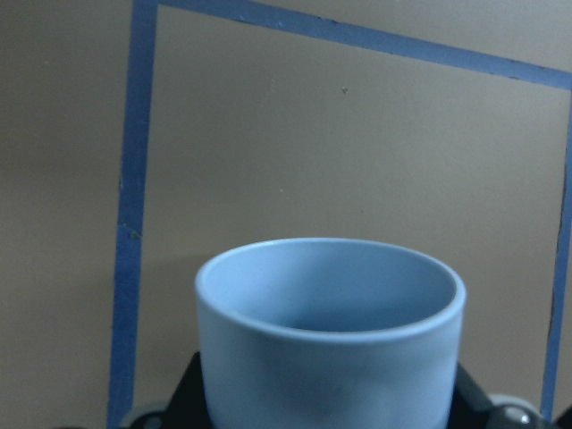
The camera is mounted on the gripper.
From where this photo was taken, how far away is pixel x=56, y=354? about 16.6 centimetres
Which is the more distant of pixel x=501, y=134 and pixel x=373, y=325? pixel x=501, y=134
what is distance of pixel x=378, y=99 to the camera about 20.3 centimetres
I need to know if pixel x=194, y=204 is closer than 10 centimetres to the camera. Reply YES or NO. NO
